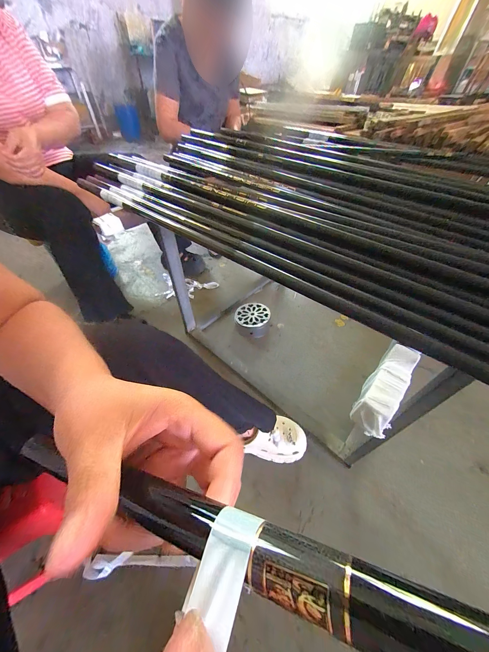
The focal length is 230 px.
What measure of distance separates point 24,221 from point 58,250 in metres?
0.12

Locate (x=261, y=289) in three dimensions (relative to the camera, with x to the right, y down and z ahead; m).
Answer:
(0.079, -0.165, 1.071)

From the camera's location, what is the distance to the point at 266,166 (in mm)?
554

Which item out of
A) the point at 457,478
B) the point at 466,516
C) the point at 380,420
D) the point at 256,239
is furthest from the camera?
the point at 457,478

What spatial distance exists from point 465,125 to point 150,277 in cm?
168.6

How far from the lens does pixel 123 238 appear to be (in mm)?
1352

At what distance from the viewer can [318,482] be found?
1.934 ft

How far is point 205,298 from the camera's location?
1.11m

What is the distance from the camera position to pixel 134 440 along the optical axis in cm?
12.8

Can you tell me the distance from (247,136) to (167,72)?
2.065 feet

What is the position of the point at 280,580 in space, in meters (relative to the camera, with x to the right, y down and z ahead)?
(0.011, 0.077, 0.071)

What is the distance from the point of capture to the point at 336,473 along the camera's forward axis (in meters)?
0.59

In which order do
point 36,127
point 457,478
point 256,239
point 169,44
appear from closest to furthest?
point 256,239
point 457,478
point 36,127
point 169,44

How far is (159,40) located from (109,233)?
97.3 centimetres

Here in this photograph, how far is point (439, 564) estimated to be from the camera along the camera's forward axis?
1.621 ft

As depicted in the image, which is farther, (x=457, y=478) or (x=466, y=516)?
(x=457, y=478)

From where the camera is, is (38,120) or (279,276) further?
(38,120)

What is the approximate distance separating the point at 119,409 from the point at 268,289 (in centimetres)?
97.1

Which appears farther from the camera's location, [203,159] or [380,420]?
[203,159]

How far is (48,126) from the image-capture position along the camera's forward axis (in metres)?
0.69

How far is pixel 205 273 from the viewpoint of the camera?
1161mm

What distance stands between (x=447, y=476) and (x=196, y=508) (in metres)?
0.80

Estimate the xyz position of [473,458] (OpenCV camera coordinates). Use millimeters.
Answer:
(615, 356, 631)
